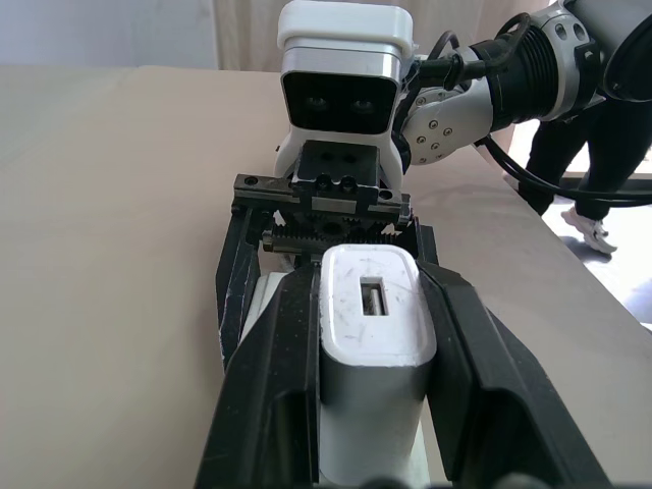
> Between the point at (302, 273) and the point at (519, 106), what's closest to the camera?
The point at (302, 273) is the nearer one.
> Between the point at (125, 83) and the point at (12, 167), what's closest to the camera?
The point at (12, 167) is the nearer one.
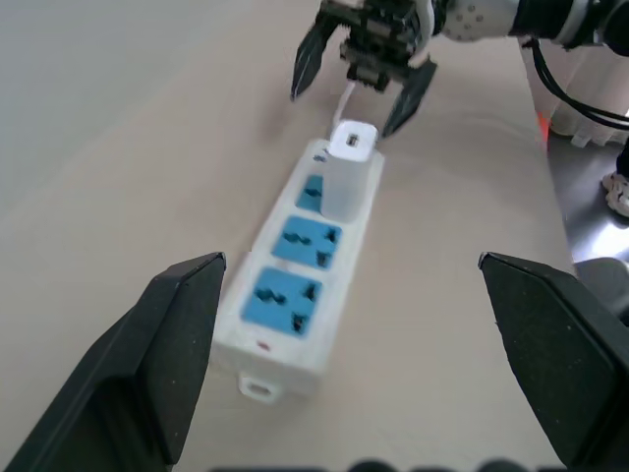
> Between the point at (360, 46) and the point at (301, 183), what's closest to the camera?
The point at (301, 183) is the nearer one.
> Between the point at (336, 165) and the point at (358, 81), what's closest to the camera?
The point at (336, 165) is the nearer one.
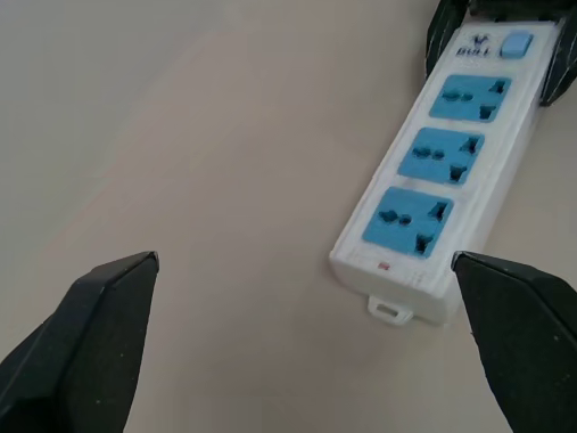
> Between the point at (364, 83) and the point at (524, 111), what's closest to the camera?
The point at (524, 111) is the nearer one.
> Between the point at (57, 343) and the point at (453, 197), what's closest to the camera?
The point at (57, 343) is the nearer one.
